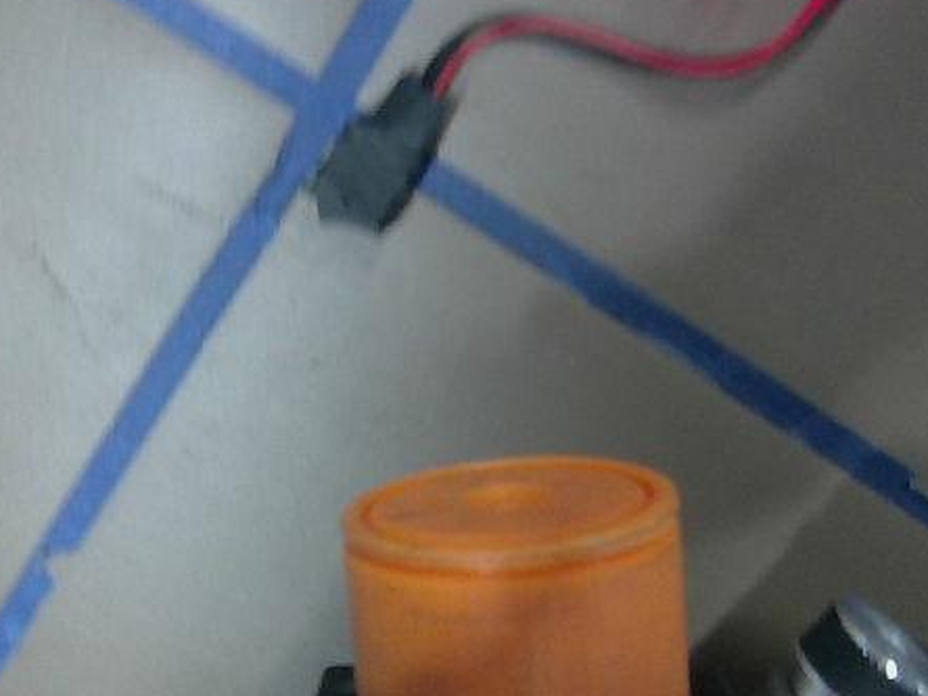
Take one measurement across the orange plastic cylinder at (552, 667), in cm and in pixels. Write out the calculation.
Physical size ≈ 4.4 cm
Edge pixels: (357, 679), (687, 659)
Apparent size = √((687 - 357)² + (679 - 659)²) = 331 px
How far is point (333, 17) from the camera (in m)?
0.225
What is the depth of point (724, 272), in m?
0.238
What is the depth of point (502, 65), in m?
0.225
